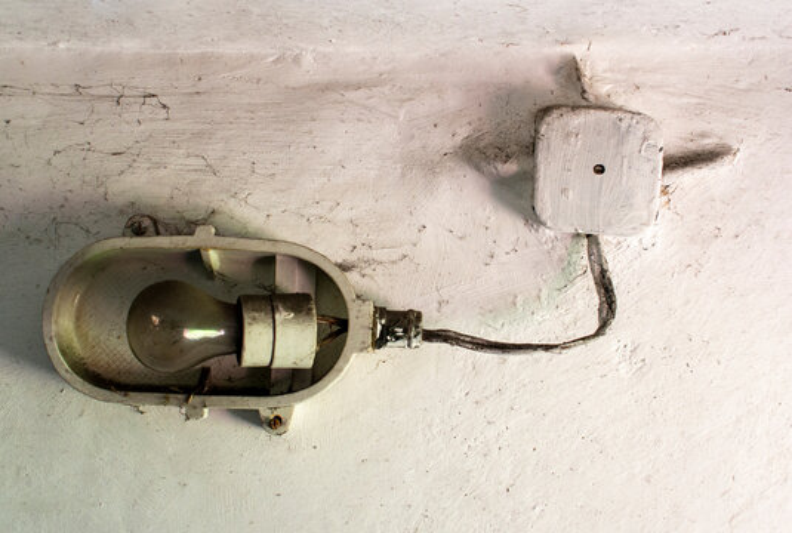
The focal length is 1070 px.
The electrical junction box at (597, 171) measures 9.6 centimeters across.
The cable connector at (397, 329) measures 2.3 centimeters across.
The electrical junction box at (597, 171) sits 71.0 centimeters from the camera.
